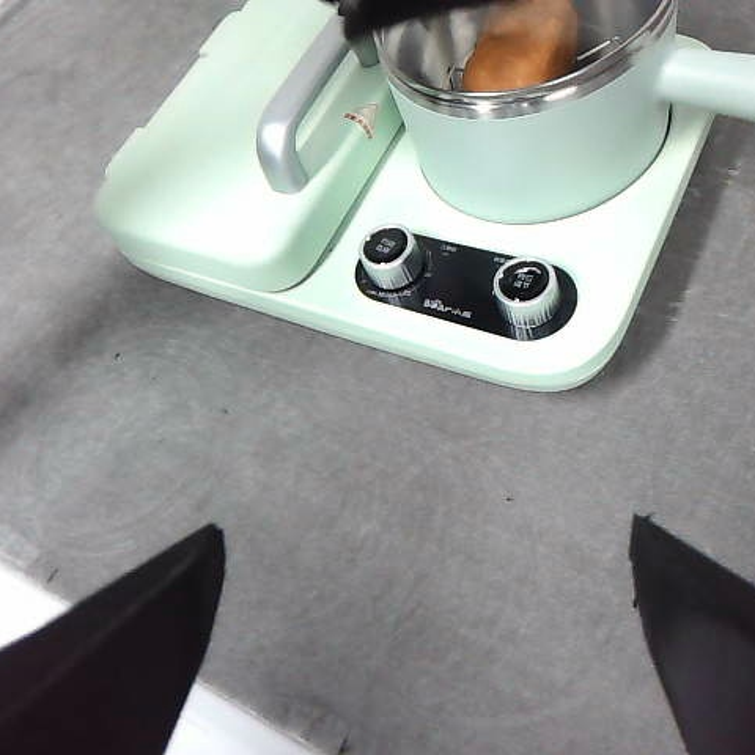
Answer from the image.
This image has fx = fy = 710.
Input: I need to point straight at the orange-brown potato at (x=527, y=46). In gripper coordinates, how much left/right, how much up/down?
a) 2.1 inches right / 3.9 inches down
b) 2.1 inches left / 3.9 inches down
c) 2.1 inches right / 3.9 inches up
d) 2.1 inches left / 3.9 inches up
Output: c
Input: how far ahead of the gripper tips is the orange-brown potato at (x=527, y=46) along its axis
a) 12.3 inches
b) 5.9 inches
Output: a
